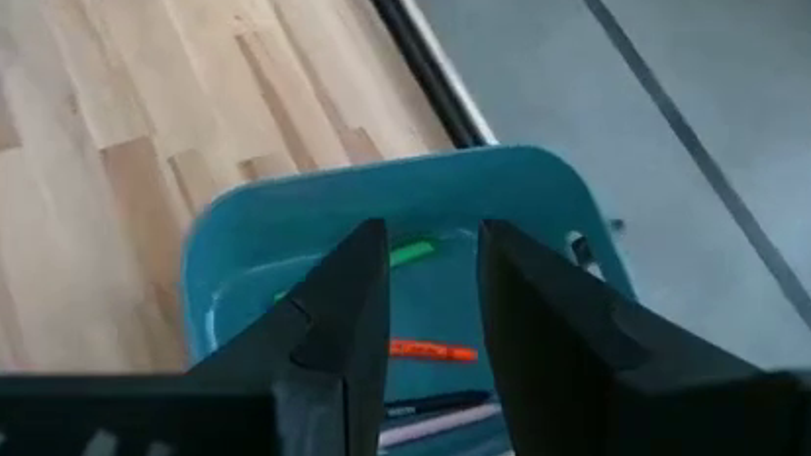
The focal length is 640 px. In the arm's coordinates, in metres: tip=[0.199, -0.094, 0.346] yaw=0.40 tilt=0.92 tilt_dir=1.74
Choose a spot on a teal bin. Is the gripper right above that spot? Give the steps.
Teal bin: at (279, 222)
Spot straight below the gripper: (235, 434)
Offset right in the picture ≈ 0.008 m
Offset up in the picture ≈ 0.122 m
Picture right, in the arm's axes = (cos(yaw), sin(yaw)) = (cos(0.40), sin(0.40)) = (0.921, 0.389)
Picture up, in the arm's axes = (-sin(yaw), cos(yaw)) = (-0.389, 0.921)
Move = offset right × picture right + offset up × picture up = 0.008 × (0.921, 0.389) + 0.122 × (-0.389, 0.921) = (-0.040, 0.115) m
New position = tip + move = (0.199, -0.094) + (-0.040, 0.115) = (0.159, 0.021) m
Length of the move = √((-0.040)² + 0.115²) = 0.122 m
Lined up (within 0.02 m)? 0.122 ≥ 0.02, so no
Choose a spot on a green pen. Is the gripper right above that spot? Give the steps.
Green pen: at (418, 249)
Spot straight below the gripper: (235, 434)
Offset right in the picture ≈ 0.127 m
Offset up in the picture ≈ 0.137 m
Picture right, in the arm's axes = (cos(yaw), sin(yaw)) = (cos(0.40), sin(0.40)) = (0.921, 0.389)
Picture up, in the arm's axes = (-sin(yaw), cos(yaw)) = (-0.389, 0.921)
Move = offset right × picture right + offset up × picture up = 0.127 × (0.921, 0.389) + 0.137 × (-0.389, 0.921) = (0.064, 0.176) m
New position = tip + move = (0.199, -0.094) + (0.064, 0.176) = (0.263, 0.082) m
Length of the move = √(0.064² + 0.176²) = 0.187 m
Lined up (within 0.02 m)? 0.187 ≥ 0.02, so no
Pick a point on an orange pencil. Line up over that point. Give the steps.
Orange pencil: at (404, 349)
Spot straight below the gripper: (235, 434)
Offset right in the picture ≈ 0.117 m
Offset up in the picture ≈ 0.061 m
Picture right, in the arm's axes = (cos(yaw), sin(yaw)) = (cos(0.40), sin(0.40)) = (0.921, 0.389)
Picture up, in the arm's axes = (-sin(yaw), cos(yaw)) = (-0.389, 0.921)
Move = offset right × picture right + offset up × picture up = 0.117 × (0.921, 0.389) + 0.061 × (-0.389, 0.921) = (0.084, 0.102) m
New position = tip + move = (0.199, -0.094) + (0.084, 0.102) = (0.283, 0.008) m
Length of the move = √(0.084² + 0.102²) = 0.132 m
Lined up to begin with (within 0.02 m)? 0.132 ≥ 0.02, so no
